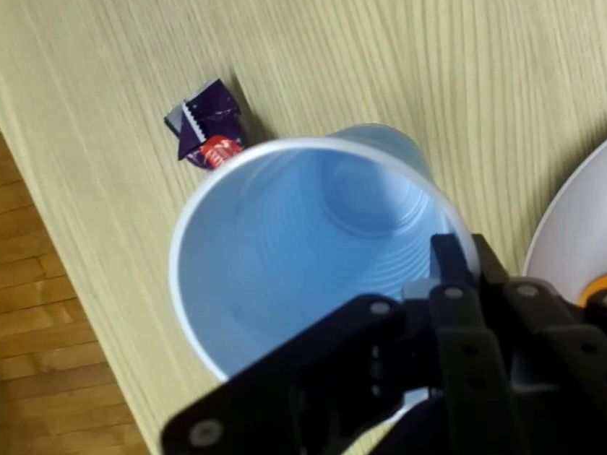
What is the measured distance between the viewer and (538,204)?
12.06 inches

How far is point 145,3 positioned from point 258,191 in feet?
0.620

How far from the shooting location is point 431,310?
0.388ft

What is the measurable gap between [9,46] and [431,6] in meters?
0.272

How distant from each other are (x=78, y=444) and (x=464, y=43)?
157.4 cm

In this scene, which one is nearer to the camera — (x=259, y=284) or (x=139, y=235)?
(x=259, y=284)

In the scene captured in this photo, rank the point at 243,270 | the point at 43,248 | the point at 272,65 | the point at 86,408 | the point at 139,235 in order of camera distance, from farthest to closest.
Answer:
1. the point at 86,408
2. the point at 43,248
3. the point at 139,235
4. the point at 272,65
5. the point at 243,270

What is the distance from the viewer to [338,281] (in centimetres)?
23.3

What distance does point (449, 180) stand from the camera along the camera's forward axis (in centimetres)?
31.5

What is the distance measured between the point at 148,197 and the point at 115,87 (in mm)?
73

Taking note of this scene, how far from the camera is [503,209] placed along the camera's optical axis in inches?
12.29

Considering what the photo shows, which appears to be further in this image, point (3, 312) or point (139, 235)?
point (3, 312)

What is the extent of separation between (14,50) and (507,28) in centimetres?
31.1

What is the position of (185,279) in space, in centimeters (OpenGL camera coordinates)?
(-3.8, -1.7, -17.7)

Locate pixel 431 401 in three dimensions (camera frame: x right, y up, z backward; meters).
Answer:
(0.023, -0.031, -0.093)

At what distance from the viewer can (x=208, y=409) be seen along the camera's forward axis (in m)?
0.094

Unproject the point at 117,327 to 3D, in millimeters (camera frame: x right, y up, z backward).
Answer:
(-134, -73, -407)

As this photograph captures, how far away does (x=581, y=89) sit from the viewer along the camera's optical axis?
0.283 m

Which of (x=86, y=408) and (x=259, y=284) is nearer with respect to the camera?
(x=259, y=284)

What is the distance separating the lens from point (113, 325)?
40.8 cm

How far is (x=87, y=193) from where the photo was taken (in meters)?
0.380

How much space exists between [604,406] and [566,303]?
4.9cm

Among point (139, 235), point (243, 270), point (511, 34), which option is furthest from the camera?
point (139, 235)
